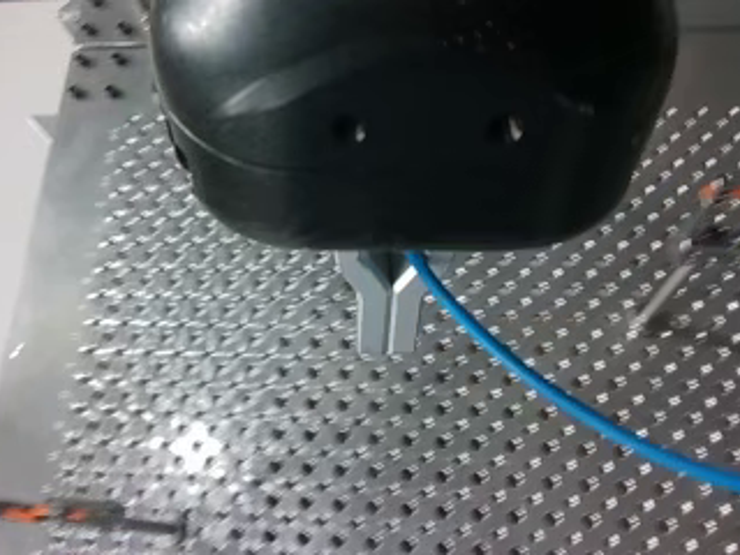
What depth does the camera see pixel (290, 387) at? Reply in plain English. Answer: From the viewpoint of this photo, pixel (290, 387) is 43.6 centimeters away.
Determine the distance from pixel (290, 387) to pixel (12, 449). Reply in plain English. Answer: The distance separating pixel (290, 387) and pixel (12, 449) is roughly 18.1 centimeters.
Camera distance of pixel (237, 262)? Reply in plain English. Answer: The range from the camera to pixel (237, 262) is 47.3 centimeters.
If you measured straight from pixel (102, 246) to pixel (516, 463) with a ruler, what would you get? Reply in plain English. Answer: The distance from pixel (102, 246) to pixel (516, 463) is 31.1 centimeters.
